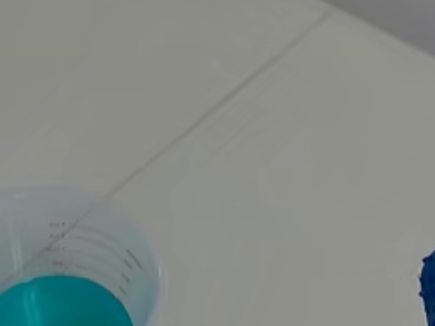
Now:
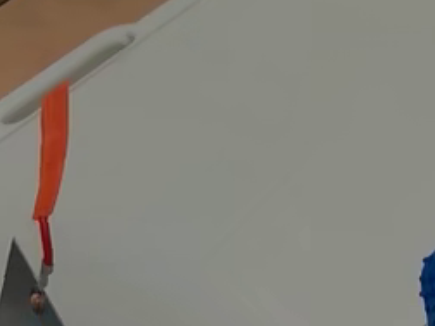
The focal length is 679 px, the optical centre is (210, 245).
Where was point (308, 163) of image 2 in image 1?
[52, 80]
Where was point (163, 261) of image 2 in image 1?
out of view
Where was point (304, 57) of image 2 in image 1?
[56, 9]
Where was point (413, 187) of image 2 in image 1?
[125, 101]
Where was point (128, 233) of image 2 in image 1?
out of view
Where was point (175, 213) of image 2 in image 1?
out of view
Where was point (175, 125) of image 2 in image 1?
out of view
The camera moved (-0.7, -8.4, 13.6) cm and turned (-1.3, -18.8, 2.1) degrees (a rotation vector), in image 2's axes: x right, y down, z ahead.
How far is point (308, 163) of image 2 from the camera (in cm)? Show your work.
In image 1: (52, 80)
Lens distortion: small
Without the rotation = (52, 80) rotated by (1.3, 18.8, -2.1) degrees = (271, 69)
Shift in y = 69 − 163 = -94 px
Pixels from centre = 69 − 245 = -176 px
Depth = (focal length × move down − pixels from centre × move ahead) ÷ shift = (679 × (-8.4) − (-176) × 13.6) ÷ (-94) = (-5703.6 − (-2393.6)) ÷ (-94) = -3310 ÷ (-94) = 35.2 cm
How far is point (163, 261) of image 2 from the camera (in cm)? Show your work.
In image 1: out of view, so can't triangulate
Estimated depth ≈ 33.0 cm
